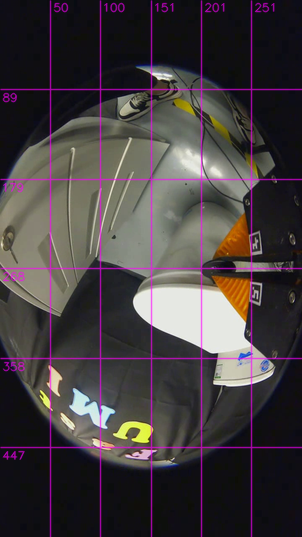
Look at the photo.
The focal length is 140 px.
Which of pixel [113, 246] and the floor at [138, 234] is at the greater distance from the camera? pixel [113, 246]
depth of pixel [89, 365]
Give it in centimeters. 60.4
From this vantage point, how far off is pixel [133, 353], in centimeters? 75.6
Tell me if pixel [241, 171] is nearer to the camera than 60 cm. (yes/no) yes
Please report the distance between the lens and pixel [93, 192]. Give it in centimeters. 16.3
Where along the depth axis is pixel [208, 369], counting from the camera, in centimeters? 81.6
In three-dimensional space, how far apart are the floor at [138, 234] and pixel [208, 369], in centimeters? 118.3
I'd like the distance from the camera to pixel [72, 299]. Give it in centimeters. 81.2
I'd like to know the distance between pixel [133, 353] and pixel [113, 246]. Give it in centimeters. 72.1
